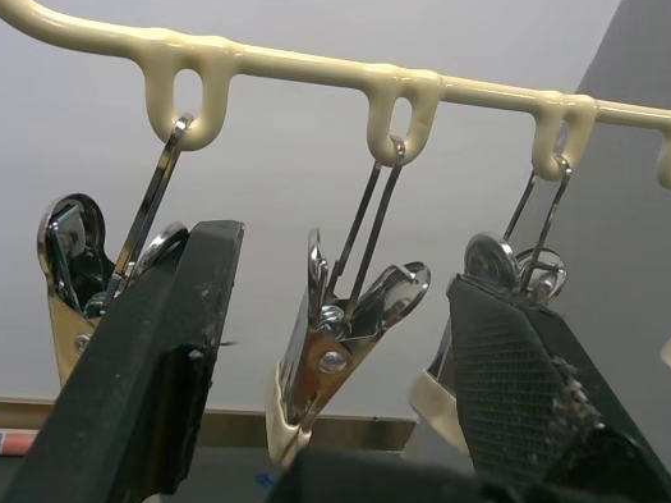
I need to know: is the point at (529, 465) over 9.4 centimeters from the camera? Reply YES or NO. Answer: NO.
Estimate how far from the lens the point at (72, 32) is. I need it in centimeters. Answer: 13.1 centimeters or so.
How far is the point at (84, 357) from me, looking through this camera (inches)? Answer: It's 2.6 inches away.
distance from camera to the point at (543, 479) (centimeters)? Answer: The point at (543, 479) sits about 7.1 centimeters away.
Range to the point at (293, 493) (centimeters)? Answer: About 5.4 centimeters.
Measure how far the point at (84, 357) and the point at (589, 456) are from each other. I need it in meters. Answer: roughly 0.067 meters
